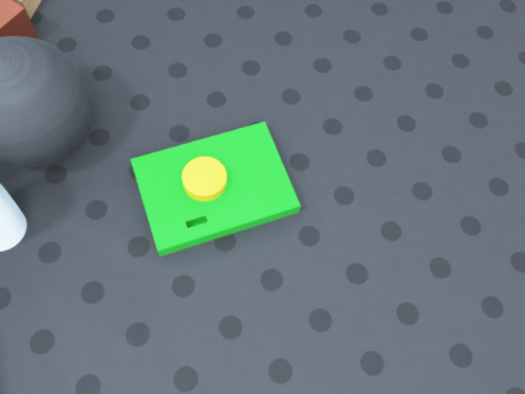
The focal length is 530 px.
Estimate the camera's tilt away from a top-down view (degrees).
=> 25 deg
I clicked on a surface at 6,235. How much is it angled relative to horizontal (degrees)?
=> 87 deg
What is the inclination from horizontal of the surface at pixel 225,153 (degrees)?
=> 0 deg
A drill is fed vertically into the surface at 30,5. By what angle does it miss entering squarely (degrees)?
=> 90 deg
